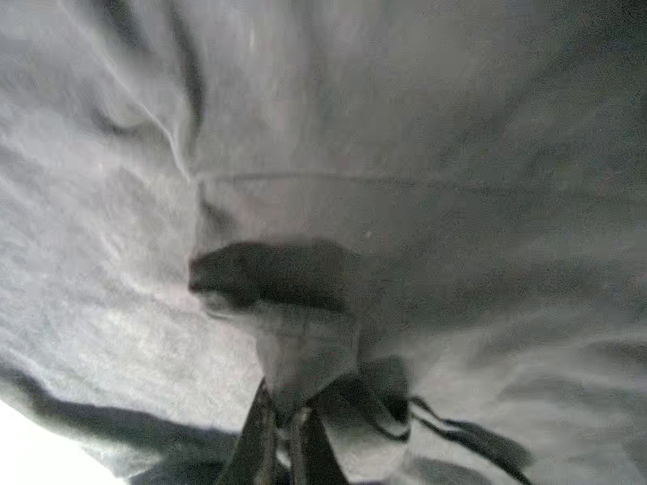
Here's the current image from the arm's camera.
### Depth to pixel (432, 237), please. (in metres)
Approximately 0.113 m.

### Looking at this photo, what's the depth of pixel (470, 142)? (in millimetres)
Approximately 103 mm.

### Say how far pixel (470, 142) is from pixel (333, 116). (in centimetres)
Approximately 4.9 cm.

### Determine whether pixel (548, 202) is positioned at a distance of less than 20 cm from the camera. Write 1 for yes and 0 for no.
1

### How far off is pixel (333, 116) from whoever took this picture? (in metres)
Approximately 0.097 m.

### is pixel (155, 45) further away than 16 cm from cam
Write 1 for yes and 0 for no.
0

